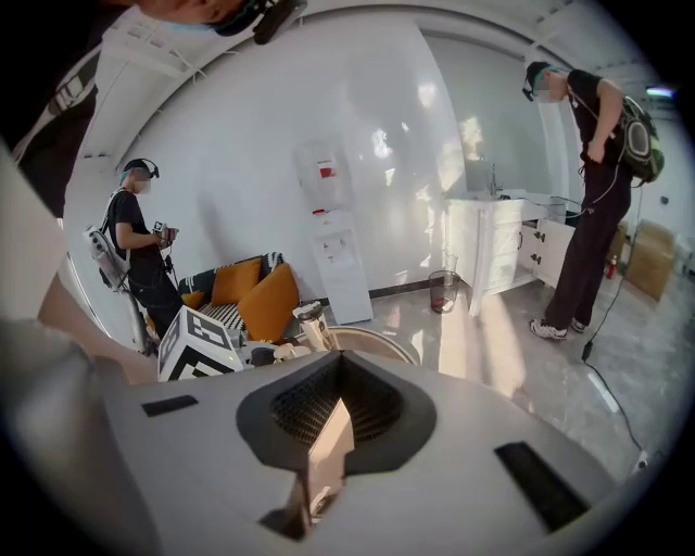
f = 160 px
- the spot at pixel (446,224) distance from lens (meters): 1.2
- the spot at pixel (392,261) distance from lens (meters): 1.4
- the spot at pixel (295,216) distance from lens (meters): 1.2
- the spot at pixel (286,319) distance from lens (meters): 1.2
- the spot at pixel (428,320) distance from lens (meters): 1.1
- the spot at pixel (237,237) distance from lens (meters): 1.3
- camera range to the spot at pixel (325,130) (meters): 1.0
- true distance the spot at pixel (325,130) to the spot at pixel (237,237) (meters): 1.2
